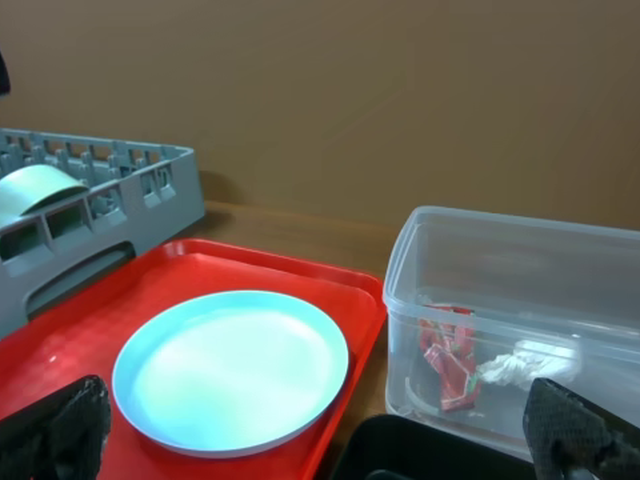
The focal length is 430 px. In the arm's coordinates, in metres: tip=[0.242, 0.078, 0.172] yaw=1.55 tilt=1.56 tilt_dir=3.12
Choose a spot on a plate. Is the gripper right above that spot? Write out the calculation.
Plate: at (231, 367)
Where the gripper would land: below the image
Gap right in the image ≈ -0.071 m
Gap up in the image ≈ 0.210 m
Image right, in the arm's axes = (cos(yaw), sin(yaw)) = (cos(1.55), sin(1.55)) = (0.021, 1.000)
Image up, in the arm's axes = (-sin(yaw), cos(yaw)) = (-1.000, 0.021)
Move = gap right · image right + gap up · image up = -0.071 · (0.021, 1.000) + 0.210 · (-1.000, 0.021) = (-0.211, -0.067) m
Goal = tip + move = (0.242, 0.078) + (-0.211, -0.067) = (0.031, 0.011) m
Length of the move = √((-0.211)² + (-0.067)²) = 0.221 m
Lined up (within 0.02 m)? 0.221 ≥ 0.02, so no
